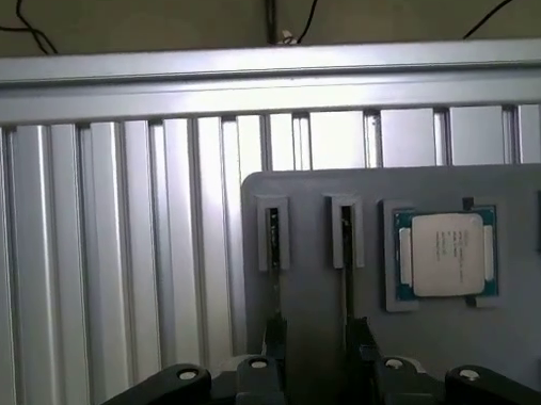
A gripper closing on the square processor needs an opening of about 5.1 cm.
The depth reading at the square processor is 21.4 cm.
